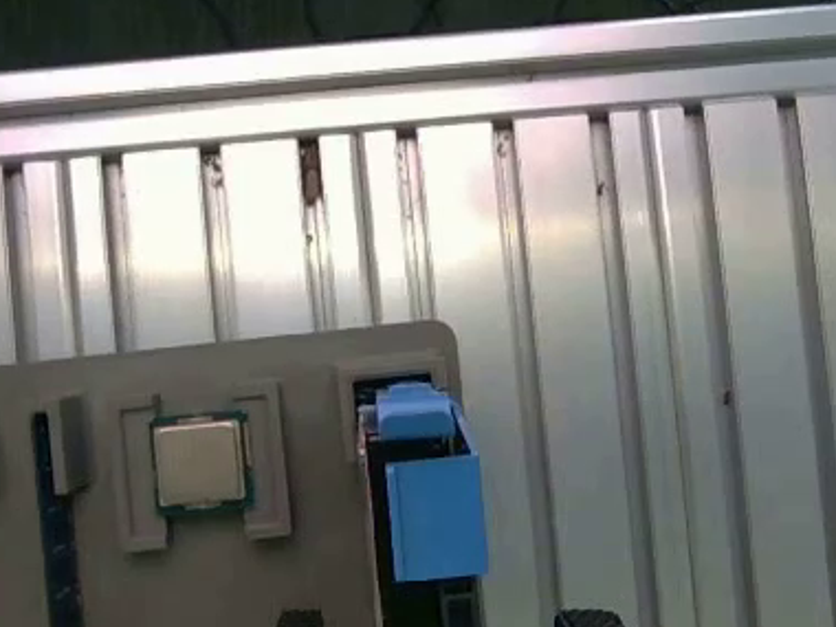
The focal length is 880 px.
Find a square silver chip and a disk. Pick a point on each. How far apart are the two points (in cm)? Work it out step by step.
Square silver chip: pixel (199, 465), depth: about 32.8 cm
Disk: pixel (425, 511), depth: about 19.1 cm
Difference in the image plane: about 8.0 cm
Depth difference = 32.8 - 19.1 = 13.7 cm
Total distance = sqrt(difference in the image plane^2 + depth difference^2) = sqrt(8.0^2 + 13.7^2) = 15.9 cm
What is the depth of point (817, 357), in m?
0.361
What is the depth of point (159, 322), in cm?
35.1
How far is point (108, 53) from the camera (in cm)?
119.8
